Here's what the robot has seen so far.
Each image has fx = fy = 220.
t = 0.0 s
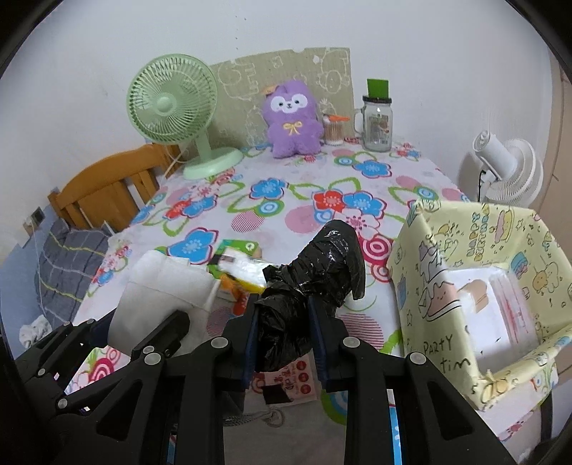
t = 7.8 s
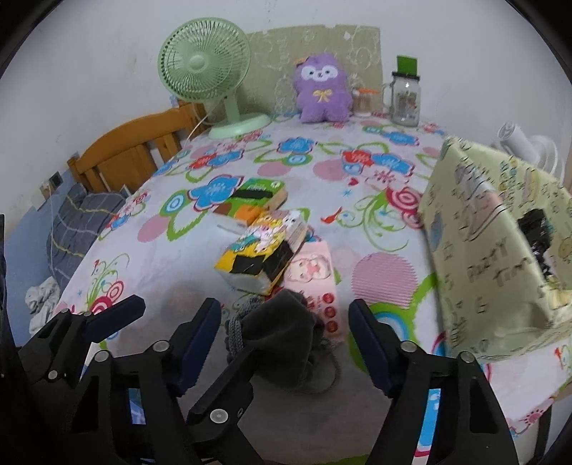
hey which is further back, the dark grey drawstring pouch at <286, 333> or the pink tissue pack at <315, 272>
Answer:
pink tissue pack
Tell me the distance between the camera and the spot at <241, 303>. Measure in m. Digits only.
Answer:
0.174
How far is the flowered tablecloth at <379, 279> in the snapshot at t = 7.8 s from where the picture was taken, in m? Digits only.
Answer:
0.169
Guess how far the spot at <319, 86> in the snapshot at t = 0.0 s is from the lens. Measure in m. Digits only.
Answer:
0.492
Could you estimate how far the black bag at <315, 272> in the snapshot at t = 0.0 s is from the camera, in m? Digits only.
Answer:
0.121
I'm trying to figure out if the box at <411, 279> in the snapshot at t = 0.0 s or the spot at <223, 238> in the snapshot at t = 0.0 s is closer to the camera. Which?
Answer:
box at <411, 279> in the snapshot at t = 0.0 s
